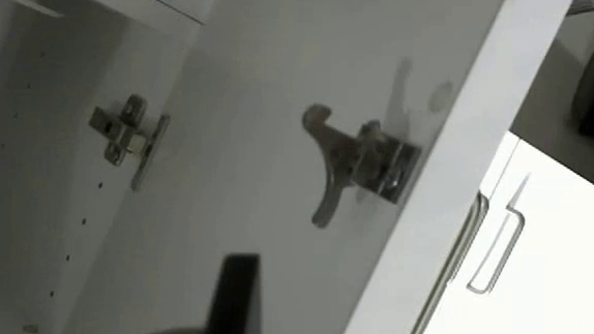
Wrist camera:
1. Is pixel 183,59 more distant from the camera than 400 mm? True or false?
true
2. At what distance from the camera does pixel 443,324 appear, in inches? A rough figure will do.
about 33 in
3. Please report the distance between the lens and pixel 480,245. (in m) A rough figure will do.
about 0.83 m
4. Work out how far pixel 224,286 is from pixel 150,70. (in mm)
about 418 mm
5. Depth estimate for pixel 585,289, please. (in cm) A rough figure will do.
about 101 cm
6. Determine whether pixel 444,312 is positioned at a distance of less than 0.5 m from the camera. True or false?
false
